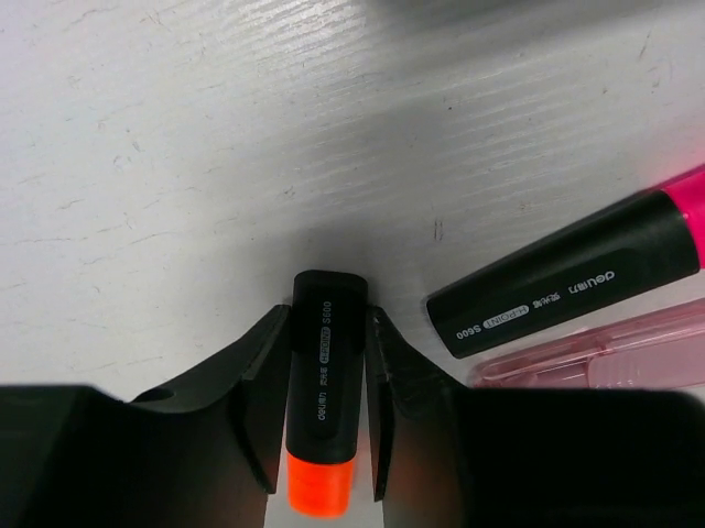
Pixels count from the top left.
Estimate the camera's range to pixel x=674, y=209.
a: 4.4 inches
b: 2.4 inches
Answer: a: 4.4 inches
Work out how far pixel x=509, y=107 is from the camera's viewpoint.
a: 4.6 inches
b: 2.5 inches
Answer: a: 4.6 inches
depth check: pixel x=541, y=252 vs pixel x=75, y=275, which is farther
a: pixel x=541, y=252
b: pixel x=75, y=275
Answer: b: pixel x=75, y=275
Pixel x=334, y=385 and pixel x=241, y=388: which is further from the camera?
a: pixel x=241, y=388
b: pixel x=334, y=385
Answer: b: pixel x=334, y=385
Judging from the image, how far is pixel x=75, y=275 from pixel x=541, y=252?
a: 12.3 inches
b: 6.2 inches
Answer: b: 6.2 inches
Checking: how far is pixel x=485, y=128 from my camera right now?
a: 4.8 inches
b: 3.2 inches
c: 2.1 inches
Answer: a: 4.8 inches
